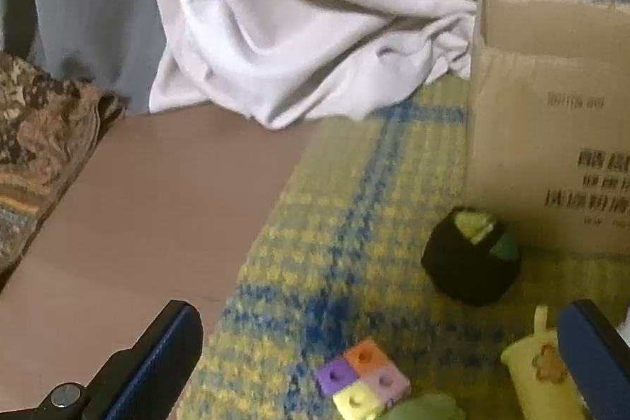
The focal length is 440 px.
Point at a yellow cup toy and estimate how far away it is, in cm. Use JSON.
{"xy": [548, 397], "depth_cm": 19.5}
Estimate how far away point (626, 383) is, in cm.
7.0
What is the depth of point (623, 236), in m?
0.28
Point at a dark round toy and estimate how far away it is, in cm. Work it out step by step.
Pixel: (469, 260)
Edges: (433, 229), (510, 284)
Apparent size = √((510 − 433)² + (284 − 229)²) = 95 px
Real size ≈ 5.9 cm
Distance = focal length × real size ÷ apparent size = 440 × 5.9 ÷ 95 = 27.3 cm
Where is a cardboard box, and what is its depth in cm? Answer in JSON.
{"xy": [623, 128], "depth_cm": 22.5}
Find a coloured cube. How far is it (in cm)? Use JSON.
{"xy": [358, 404], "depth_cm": 21.7}
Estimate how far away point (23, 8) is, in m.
0.52
